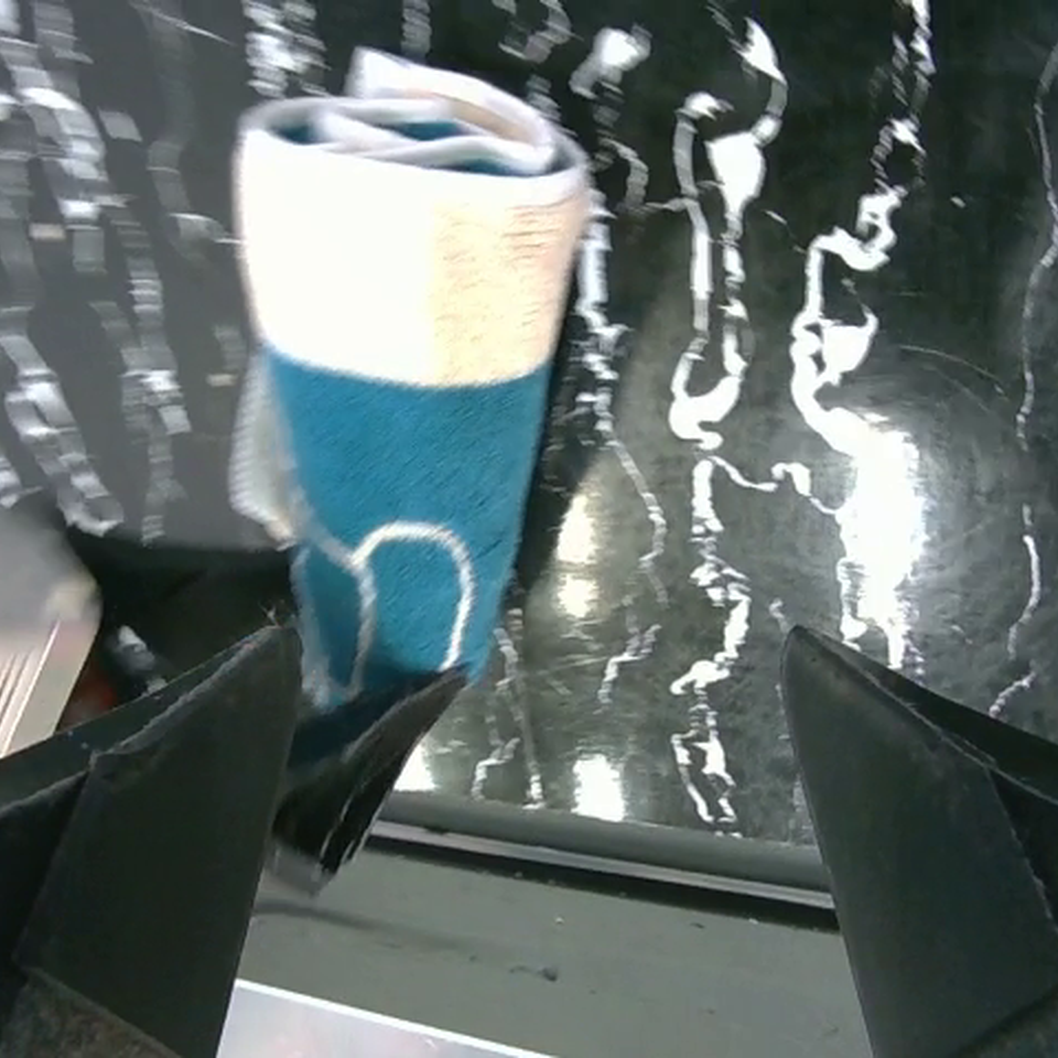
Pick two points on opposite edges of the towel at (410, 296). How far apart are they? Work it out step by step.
Real size ≈ 19.5 cm
Endpoints: (406, 681), (414, 64)
Apparent size = √((414 - 406)² + (681 - 64)²) = 617 px
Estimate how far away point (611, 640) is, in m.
0.33
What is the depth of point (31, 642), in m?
0.17
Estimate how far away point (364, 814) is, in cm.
28.1
